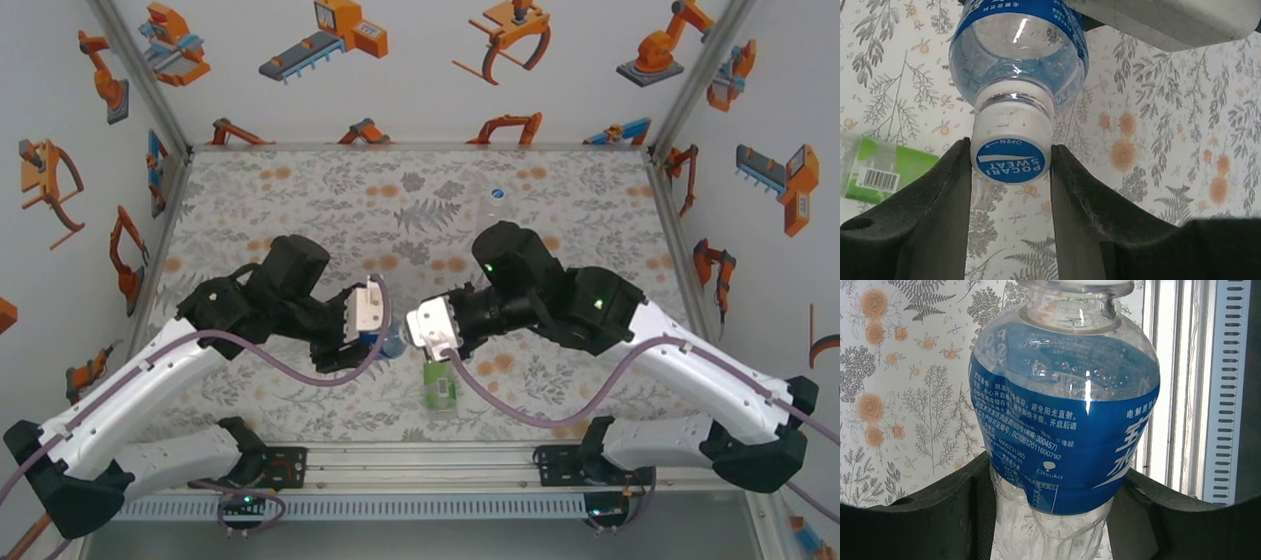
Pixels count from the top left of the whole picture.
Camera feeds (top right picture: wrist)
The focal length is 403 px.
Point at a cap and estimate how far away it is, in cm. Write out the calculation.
Location: (1012, 151)
Edges: (1009, 183), (1014, 80)
Size in pixels = √((1014 - 1009)² + (183 - 80)²) = 103 px
True size ≈ 3.8 cm
Depth = focal length × true size / size in pixels = 403 × 3.8 / 103 = 14.9 cm
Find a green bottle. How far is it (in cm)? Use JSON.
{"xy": [886, 169], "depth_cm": 34.8}
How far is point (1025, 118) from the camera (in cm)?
13.8
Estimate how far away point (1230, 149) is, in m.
0.626
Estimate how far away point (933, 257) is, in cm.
7.9
